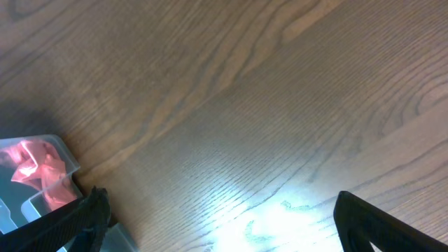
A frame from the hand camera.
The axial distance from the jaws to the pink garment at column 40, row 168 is 16 cm.
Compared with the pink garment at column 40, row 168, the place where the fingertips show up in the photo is lower.
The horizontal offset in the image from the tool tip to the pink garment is 23 cm to the left.
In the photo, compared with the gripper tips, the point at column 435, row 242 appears lower.
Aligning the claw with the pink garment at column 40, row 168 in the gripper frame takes 23 cm to the left and 10 cm down.
